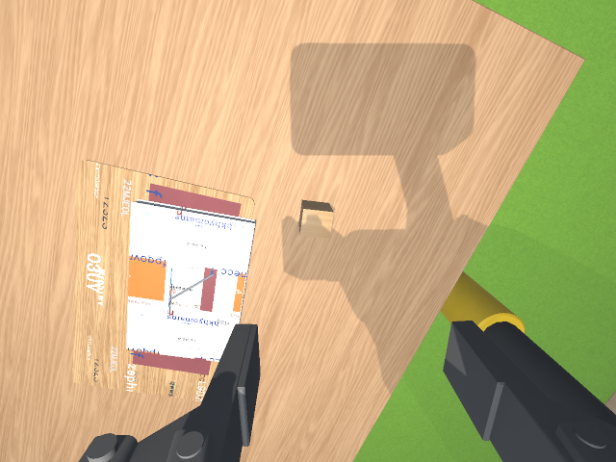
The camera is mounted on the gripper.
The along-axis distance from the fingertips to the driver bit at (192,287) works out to 31.8 centimeters.
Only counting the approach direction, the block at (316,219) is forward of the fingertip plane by 29.8 centimeters.
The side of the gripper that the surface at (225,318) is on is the left.
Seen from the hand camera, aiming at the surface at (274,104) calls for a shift up.
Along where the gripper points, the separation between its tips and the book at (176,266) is 32.1 centimeters.
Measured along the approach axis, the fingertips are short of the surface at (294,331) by 34.4 centimeters.
